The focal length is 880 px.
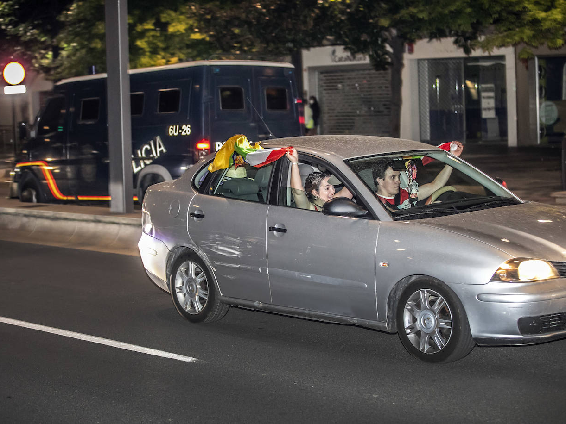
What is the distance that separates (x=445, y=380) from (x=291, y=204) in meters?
1.88

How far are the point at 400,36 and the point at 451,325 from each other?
18.0 meters

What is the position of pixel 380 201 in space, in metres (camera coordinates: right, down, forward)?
(0.71, -0.08, 6.36)

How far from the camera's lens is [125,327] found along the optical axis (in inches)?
302

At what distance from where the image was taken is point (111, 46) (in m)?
13.5

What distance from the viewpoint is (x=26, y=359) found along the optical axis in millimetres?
6699

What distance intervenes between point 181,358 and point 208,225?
1257mm

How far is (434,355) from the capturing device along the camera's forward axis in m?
5.93

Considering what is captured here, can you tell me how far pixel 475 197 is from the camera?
6.81 m

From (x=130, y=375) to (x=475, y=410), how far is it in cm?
244

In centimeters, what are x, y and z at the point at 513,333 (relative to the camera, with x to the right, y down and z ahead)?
(146, 77, 556)

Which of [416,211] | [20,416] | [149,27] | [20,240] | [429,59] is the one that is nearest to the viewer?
[20,416]

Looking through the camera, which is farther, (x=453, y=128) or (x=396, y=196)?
(x=453, y=128)

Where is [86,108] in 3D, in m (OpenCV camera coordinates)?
(-3.42, -1.81, 15.40)

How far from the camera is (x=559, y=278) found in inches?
220

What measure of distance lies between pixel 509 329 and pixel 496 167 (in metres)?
16.6

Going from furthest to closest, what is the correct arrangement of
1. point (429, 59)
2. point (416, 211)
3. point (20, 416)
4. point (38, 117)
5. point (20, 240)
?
point (429, 59) → point (38, 117) → point (20, 240) → point (416, 211) → point (20, 416)

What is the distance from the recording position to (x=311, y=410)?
17.2ft

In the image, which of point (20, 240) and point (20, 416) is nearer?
point (20, 416)

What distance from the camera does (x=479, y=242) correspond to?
567 cm

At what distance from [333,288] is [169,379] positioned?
1329 mm

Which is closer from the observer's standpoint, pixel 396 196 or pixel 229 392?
pixel 229 392

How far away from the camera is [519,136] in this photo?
97.1 feet
